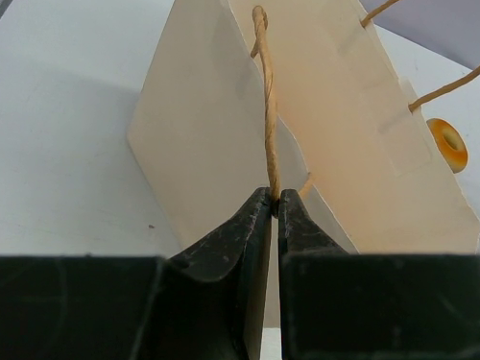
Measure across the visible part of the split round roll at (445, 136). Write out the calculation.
True size ≈ 9.2 cm
Opposite edges: (435, 118), (464, 168)
Size in the image = √((464 - 435)² + (168 - 118)²) = 58 px
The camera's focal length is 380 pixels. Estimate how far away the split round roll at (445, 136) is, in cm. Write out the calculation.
Depth = focal length × true size / size in the image = 380 × 9.2 / 58 = 60.3 cm
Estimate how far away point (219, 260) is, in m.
0.078
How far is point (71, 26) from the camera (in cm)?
50.5
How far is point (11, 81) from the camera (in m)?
0.450
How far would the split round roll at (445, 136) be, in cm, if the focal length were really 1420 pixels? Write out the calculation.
Depth = focal length × true size / size in the image = 1420 × 9.2 / 58 = 225.2 cm
